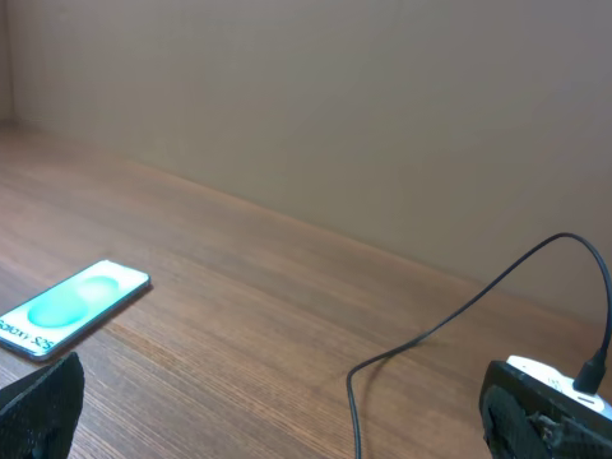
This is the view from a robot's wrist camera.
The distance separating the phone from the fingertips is 33.5 cm.
